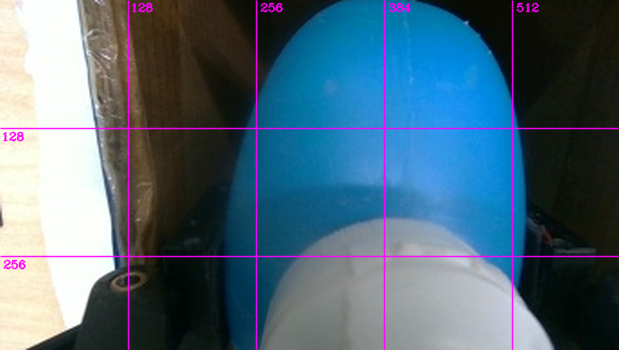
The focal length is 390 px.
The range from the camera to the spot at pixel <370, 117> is 7.0cm.
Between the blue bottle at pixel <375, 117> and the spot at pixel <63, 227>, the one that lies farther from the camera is the spot at pixel <63, 227>.
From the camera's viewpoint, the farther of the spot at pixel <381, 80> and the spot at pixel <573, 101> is the spot at pixel <573, 101>.
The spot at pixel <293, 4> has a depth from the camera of 20.0cm.
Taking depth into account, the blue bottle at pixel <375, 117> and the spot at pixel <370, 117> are 0.1cm apart.
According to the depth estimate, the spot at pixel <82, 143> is 24.1cm from the camera.
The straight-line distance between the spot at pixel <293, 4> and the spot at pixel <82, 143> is 15.3cm.
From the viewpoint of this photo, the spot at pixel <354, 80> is 7.1cm away.
